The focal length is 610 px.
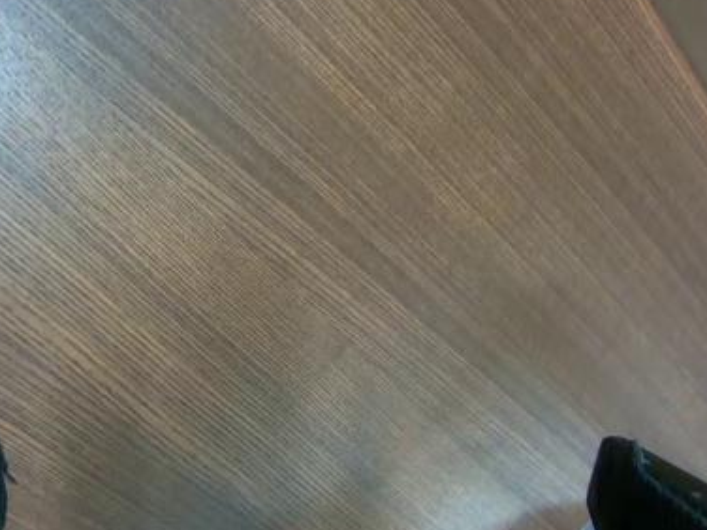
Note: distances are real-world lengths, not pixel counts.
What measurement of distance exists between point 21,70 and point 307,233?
0.147m

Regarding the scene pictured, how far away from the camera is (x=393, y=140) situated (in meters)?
0.318

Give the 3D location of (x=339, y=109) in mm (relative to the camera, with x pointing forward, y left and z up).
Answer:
(305, 8, 78)

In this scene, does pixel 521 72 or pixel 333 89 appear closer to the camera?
pixel 333 89

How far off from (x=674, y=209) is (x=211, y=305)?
30.0 centimetres

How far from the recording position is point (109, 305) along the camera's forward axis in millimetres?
267

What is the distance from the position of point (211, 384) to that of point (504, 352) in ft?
0.554

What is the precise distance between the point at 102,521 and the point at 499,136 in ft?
0.924

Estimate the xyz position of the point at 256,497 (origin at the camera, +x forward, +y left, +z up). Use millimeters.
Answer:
(303, 49, -116)

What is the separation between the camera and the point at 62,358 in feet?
0.855

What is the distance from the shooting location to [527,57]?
348 millimetres

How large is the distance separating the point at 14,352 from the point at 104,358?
3.8 cm

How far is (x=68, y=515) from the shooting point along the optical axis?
0.876 feet

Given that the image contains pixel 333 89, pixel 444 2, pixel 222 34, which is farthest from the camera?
pixel 444 2

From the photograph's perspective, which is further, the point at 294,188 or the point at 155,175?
the point at 294,188

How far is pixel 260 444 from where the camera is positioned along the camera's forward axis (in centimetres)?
30.2

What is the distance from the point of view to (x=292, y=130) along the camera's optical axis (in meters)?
0.295

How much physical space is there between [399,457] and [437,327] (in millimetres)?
73

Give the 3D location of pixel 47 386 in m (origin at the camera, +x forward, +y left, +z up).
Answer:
(0.259, 0.135, -0.053)

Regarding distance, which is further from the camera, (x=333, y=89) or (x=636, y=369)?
(x=636, y=369)

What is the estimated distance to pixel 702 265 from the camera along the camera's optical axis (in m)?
0.418

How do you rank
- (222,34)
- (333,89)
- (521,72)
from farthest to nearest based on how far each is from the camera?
(521,72), (333,89), (222,34)

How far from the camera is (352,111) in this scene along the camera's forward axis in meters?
0.308
